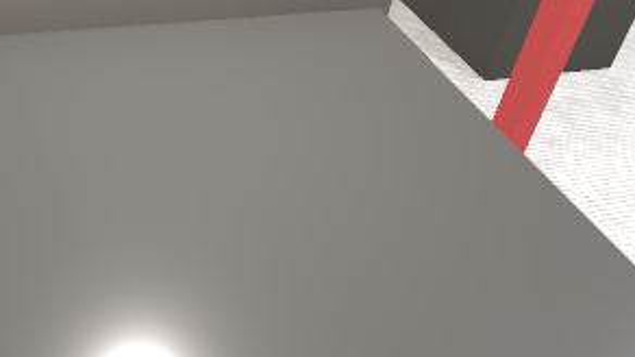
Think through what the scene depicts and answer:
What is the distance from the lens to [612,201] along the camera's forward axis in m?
1.880

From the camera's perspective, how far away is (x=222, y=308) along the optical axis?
0.469 metres

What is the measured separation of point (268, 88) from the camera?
0.664 m

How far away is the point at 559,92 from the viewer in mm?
2216

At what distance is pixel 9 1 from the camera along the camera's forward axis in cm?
64.0

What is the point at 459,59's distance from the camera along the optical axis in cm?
226.1

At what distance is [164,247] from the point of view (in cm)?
49.8

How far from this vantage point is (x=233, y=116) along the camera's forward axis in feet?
2.048
